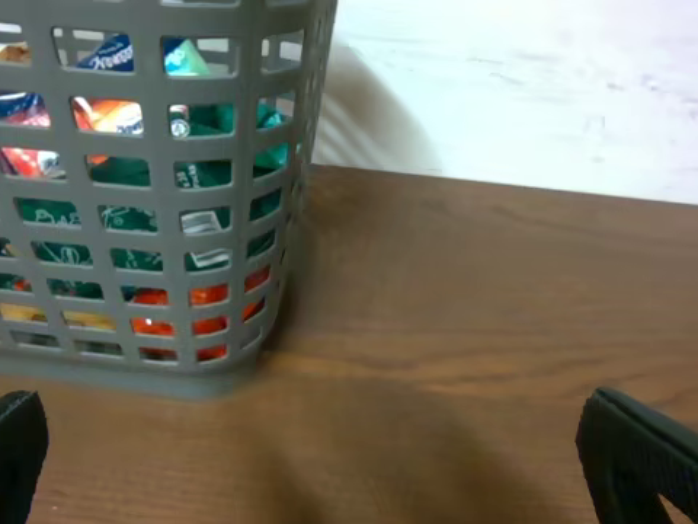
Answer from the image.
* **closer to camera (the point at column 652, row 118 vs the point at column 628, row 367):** the point at column 628, row 367
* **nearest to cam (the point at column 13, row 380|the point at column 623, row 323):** the point at column 13, row 380
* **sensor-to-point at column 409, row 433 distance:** 29 cm
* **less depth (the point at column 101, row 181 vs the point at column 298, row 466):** the point at column 101, row 181
